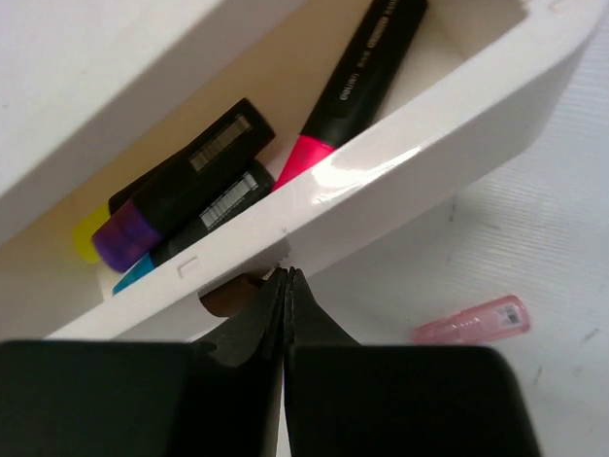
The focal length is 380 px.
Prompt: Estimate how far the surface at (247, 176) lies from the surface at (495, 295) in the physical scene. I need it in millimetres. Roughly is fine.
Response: Around 213 millimetres.

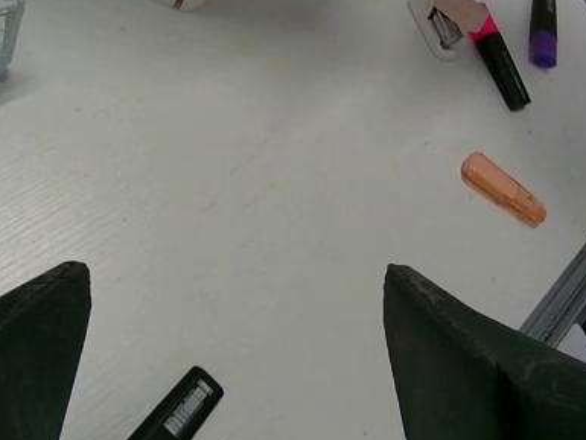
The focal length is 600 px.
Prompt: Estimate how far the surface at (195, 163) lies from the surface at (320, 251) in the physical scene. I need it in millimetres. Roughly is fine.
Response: Around 103 millimetres.

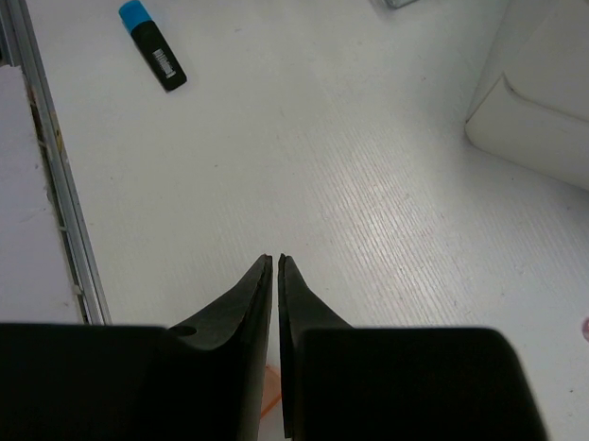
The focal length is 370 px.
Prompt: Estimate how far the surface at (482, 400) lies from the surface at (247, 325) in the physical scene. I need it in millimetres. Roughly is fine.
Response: Around 58 millimetres.

